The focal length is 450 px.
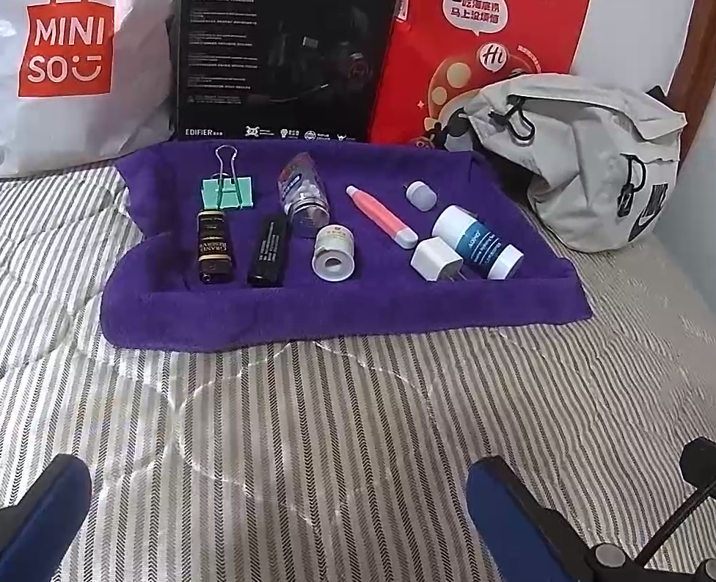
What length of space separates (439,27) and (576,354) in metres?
0.331

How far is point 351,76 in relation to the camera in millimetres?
436

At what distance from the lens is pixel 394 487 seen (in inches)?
8.79

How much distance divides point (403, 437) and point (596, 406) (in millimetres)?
166

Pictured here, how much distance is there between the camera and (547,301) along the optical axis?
0.341 meters

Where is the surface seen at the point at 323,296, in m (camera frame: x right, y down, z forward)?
(-0.020, 0.004, 0.267)

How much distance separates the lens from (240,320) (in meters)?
0.252

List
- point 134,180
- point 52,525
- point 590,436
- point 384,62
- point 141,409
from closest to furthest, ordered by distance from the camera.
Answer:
point 52,525
point 141,409
point 590,436
point 134,180
point 384,62

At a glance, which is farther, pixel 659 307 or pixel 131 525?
pixel 659 307

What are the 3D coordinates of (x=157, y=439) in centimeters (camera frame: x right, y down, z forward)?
(-10.4, 7.8, 21.1)

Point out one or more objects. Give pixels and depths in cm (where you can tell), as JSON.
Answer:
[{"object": "black tube", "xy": [268, 258], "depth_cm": 31.0}, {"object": "white charger", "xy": [435, 258], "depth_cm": 33.5}, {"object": "white Miniso bag", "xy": [67, 34], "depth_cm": 27.1}, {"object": "green binder clip", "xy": [226, 191], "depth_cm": 35.8}, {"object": "clear bottle", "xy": [305, 191]}, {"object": "white tape roll", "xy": [334, 253], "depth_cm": 31.2}]

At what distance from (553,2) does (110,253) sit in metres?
0.518

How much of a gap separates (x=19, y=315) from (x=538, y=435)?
36.0 cm

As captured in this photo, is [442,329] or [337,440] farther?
[442,329]

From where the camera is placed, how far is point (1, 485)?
0.162 metres

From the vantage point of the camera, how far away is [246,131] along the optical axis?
0.452 meters

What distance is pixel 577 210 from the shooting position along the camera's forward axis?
0.434 meters

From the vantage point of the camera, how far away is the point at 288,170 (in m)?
0.377
